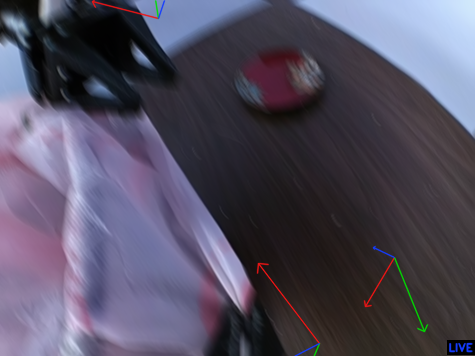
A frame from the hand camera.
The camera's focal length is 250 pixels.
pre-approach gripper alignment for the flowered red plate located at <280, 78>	right by 7 cm, up by 8 cm
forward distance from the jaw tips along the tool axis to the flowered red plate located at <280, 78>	42 cm
